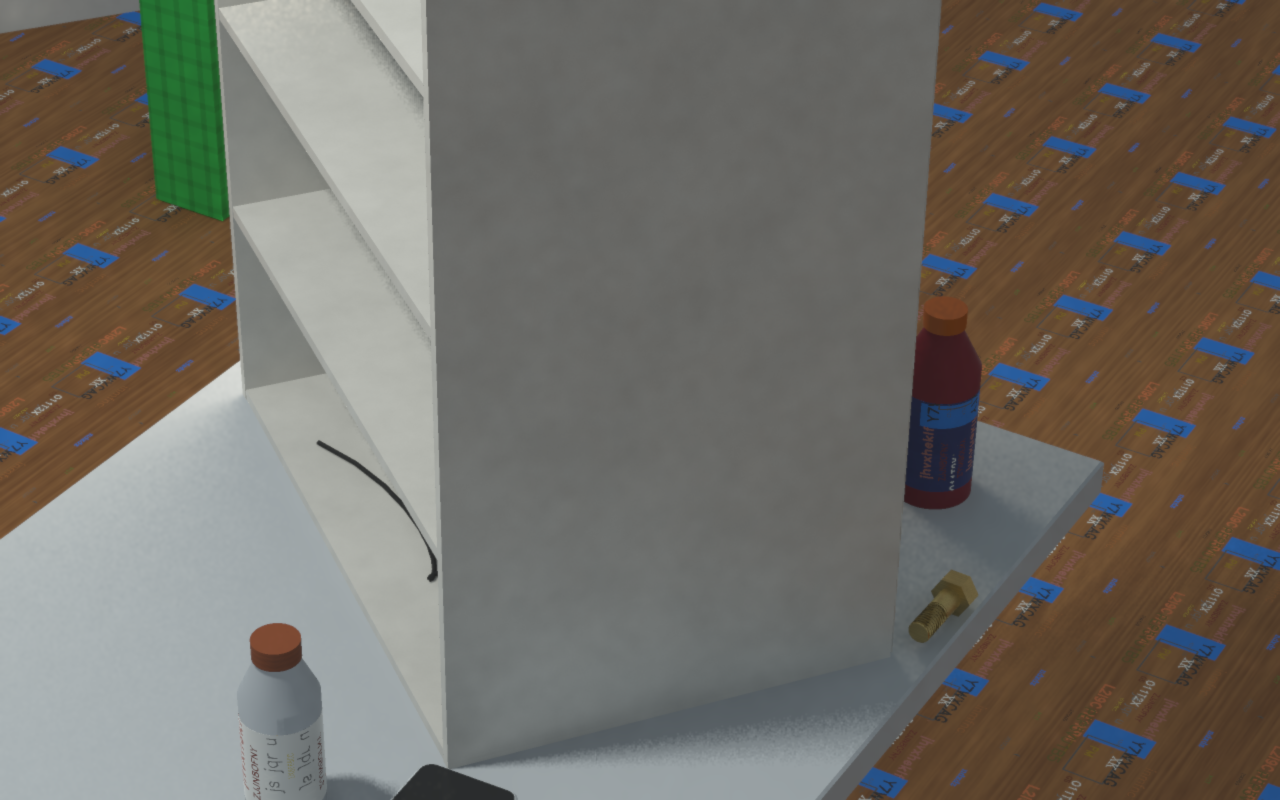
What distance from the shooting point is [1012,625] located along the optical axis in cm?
298.9

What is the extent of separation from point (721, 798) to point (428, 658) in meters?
0.22

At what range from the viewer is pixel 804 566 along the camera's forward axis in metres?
1.88

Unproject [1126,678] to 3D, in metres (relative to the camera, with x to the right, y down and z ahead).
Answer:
(0.475, 0.272, 2.921)

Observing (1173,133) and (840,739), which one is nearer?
(840,739)

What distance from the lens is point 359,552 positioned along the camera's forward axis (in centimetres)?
202.3

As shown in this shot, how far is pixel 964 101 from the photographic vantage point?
3.92 meters

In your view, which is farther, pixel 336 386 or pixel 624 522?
pixel 336 386

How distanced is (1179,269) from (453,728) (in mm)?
1930

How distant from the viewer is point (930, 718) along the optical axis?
2.87 meters

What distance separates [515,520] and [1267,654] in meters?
1.39

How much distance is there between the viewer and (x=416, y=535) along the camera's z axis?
2040 mm

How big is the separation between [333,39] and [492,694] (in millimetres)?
459

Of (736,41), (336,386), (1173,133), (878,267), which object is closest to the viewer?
(736,41)

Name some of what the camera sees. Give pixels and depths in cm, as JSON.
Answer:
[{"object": "bottle", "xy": [281, 720], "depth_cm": 174.9}]

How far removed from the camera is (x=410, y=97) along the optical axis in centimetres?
191.4

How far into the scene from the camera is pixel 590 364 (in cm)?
172.9

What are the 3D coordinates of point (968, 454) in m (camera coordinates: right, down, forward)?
(0.228, 0.038, 2.075)
